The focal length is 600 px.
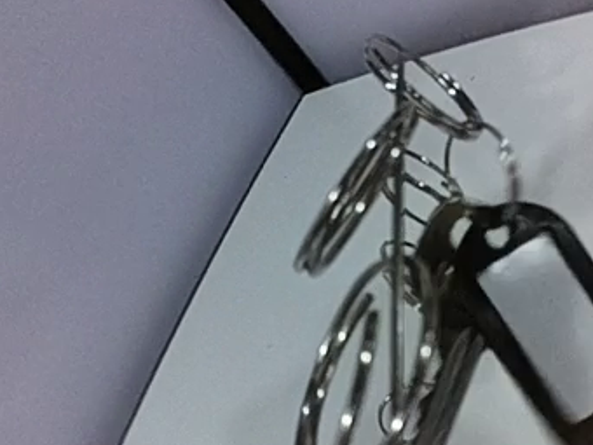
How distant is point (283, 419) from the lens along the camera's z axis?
47.1cm

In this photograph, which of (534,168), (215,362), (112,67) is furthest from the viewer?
(112,67)

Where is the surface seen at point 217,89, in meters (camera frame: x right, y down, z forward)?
(-0.108, -0.175, 0.783)

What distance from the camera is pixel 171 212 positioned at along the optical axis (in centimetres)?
72.3

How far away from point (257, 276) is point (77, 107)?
0.924 ft

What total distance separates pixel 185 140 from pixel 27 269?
260mm

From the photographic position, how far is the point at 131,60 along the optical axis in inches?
27.56

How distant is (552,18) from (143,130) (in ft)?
1.65

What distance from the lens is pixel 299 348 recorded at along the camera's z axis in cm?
51.5

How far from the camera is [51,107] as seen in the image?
62.6 centimetres

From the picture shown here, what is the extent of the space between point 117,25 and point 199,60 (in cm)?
12.5

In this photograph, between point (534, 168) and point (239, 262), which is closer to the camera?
point (534, 168)

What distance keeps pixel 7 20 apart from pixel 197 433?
480 millimetres

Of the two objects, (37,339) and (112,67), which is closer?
(37,339)

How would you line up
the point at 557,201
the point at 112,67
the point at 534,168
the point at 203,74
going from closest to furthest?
1. the point at 557,201
2. the point at 534,168
3. the point at 112,67
4. the point at 203,74

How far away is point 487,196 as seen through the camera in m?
0.48

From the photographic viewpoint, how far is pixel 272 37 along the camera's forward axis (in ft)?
2.72

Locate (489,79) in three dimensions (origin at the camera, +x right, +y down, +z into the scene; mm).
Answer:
(196, -149, 583)

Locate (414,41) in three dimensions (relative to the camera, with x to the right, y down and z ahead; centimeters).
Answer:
(15.1, -24.1, 75.7)

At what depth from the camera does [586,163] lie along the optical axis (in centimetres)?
42.8

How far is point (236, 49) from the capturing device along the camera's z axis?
2.662ft

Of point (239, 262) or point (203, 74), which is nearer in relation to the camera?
point (239, 262)

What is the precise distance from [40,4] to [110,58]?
10.9 centimetres
